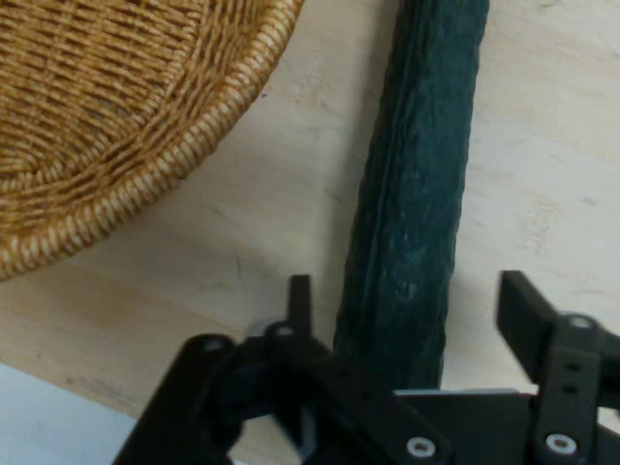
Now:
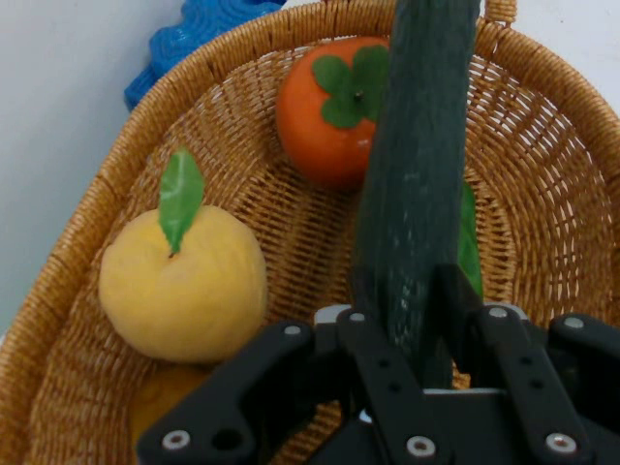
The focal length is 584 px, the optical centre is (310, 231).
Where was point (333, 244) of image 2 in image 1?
out of view
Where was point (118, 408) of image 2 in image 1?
out of view
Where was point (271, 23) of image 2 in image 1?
out of view
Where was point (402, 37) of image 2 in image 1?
out of view
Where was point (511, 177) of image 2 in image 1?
out of view
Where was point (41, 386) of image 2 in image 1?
out of view
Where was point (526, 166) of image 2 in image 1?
out of view
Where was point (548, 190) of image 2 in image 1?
out of view
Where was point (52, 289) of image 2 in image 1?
out of view
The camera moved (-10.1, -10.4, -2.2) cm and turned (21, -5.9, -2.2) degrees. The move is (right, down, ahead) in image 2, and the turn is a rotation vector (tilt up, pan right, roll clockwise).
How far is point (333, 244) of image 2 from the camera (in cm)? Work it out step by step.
Match in image 1: out of view, so can't triangulate
Depth: about 34.5 cm
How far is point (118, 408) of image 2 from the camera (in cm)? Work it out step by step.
Match in image 1: out of view, so can't triangulate
Depth: about 29.3 cm
